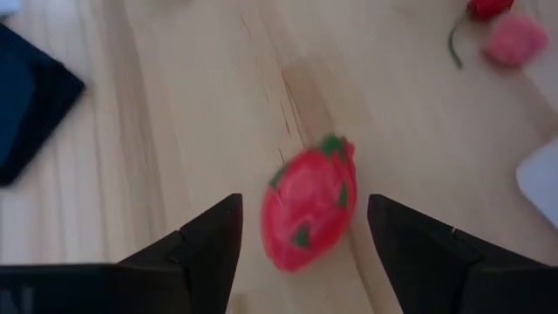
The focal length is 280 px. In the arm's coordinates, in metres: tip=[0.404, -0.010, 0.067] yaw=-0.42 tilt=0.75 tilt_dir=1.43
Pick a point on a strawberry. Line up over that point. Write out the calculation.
Strawberry: at (310, 209)
Where the gripper would land: (316, 219)
Offset right in the image ≈ -0.003 m
Offset up in the image ≈ 0.004 m
Image right, in the arm's axes = (cos(yaw), sin(yaw)) = (cos(-0.42), sin(-0.42)) = (0.913, -0.408)
Image up, in the arm's axes = (-sin(yaw), cos(yaw)) = (0.408, 0.913)
Move = offset right × image right + offset up × image up = -0.003 × (0.913, -0.408) + 0.004 × (0.408, 0.913) = (-0.001, 0.005) m
Goal = tip + move = (0.404, -0.010) + (-0.001, 0.005) = (0.403, -0.005) m
Distance to move = √((-0.001)² + 0.005²) = 0.005 m
Lined up already (within 0.02 m)? 0.005 < 0.02, so yes
